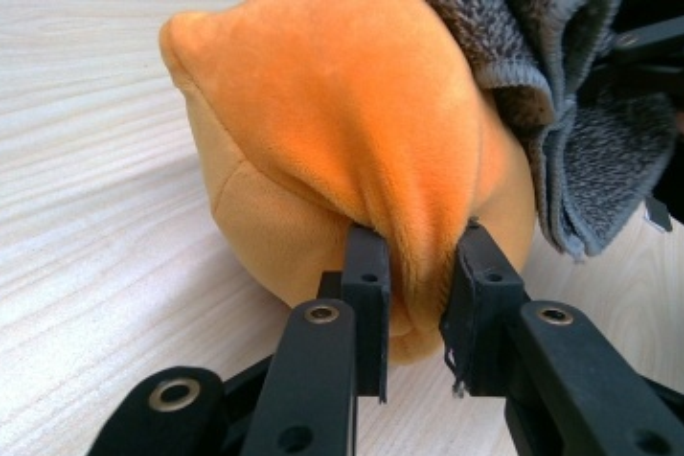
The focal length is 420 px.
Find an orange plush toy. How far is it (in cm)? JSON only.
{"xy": [351, 133], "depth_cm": 8.9}
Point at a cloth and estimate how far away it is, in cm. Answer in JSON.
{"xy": [598, 146], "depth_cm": 15.4}
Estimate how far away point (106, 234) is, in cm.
16.6
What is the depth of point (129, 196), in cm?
18.3
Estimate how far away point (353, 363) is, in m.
0.061
